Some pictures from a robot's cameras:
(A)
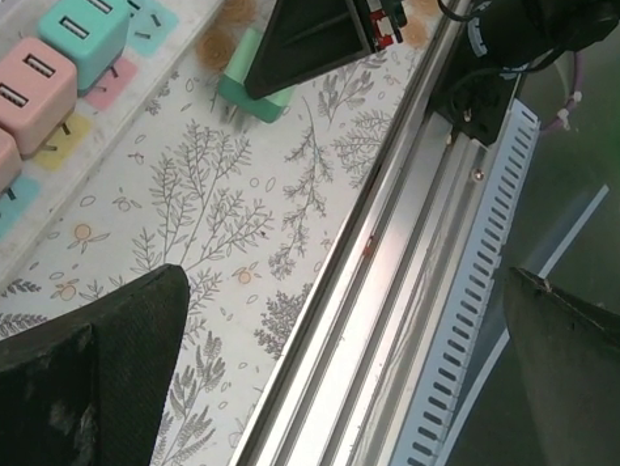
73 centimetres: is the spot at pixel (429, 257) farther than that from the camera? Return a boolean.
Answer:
false
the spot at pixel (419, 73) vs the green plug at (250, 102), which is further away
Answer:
the spot at pixel (419, 73)
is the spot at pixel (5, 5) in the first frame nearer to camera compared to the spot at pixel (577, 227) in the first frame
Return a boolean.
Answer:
true
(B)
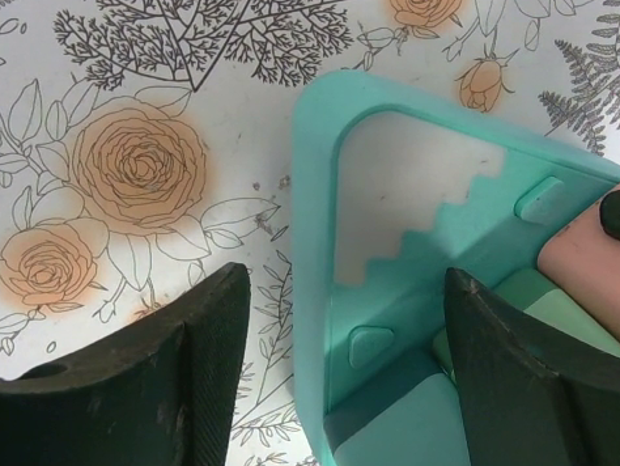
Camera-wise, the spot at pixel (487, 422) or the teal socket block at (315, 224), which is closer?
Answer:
the spot at pixel (487, 422)
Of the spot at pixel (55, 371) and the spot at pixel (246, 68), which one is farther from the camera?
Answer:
the spot at pixel (246, 68)
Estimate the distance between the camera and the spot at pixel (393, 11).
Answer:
approx. 15.9 centimetres
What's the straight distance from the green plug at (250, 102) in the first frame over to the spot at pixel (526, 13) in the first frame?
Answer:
approx. 22.7 centimetres
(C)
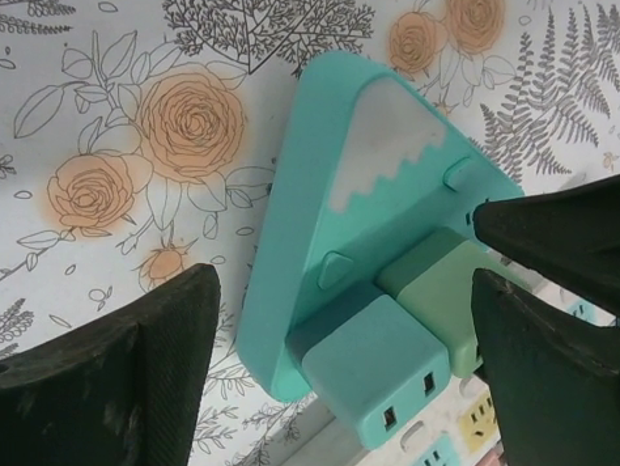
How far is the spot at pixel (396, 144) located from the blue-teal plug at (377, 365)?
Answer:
approx. 7.6 centimetres
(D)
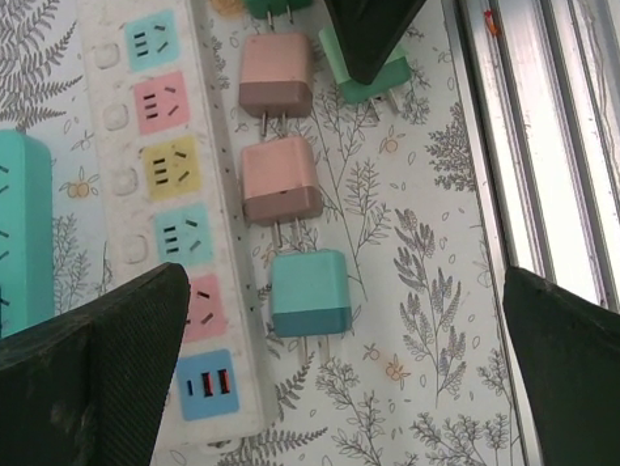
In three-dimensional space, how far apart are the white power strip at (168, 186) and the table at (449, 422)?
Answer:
approx. 21.0 centimetres
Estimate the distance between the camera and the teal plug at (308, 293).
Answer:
approx. 28.4 centimetres
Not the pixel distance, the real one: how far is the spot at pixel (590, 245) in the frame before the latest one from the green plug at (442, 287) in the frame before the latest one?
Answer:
approx. 5.8 centimetres
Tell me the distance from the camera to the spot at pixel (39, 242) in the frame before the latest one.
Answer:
approx. 17.5 centimetres
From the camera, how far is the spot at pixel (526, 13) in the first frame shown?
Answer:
approx. 37.8 centimetres
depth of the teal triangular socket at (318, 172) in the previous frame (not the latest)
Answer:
approx. 17.2 centimetres
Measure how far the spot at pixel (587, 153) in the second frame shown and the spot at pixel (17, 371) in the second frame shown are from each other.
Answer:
approx. 21.4 centimetres
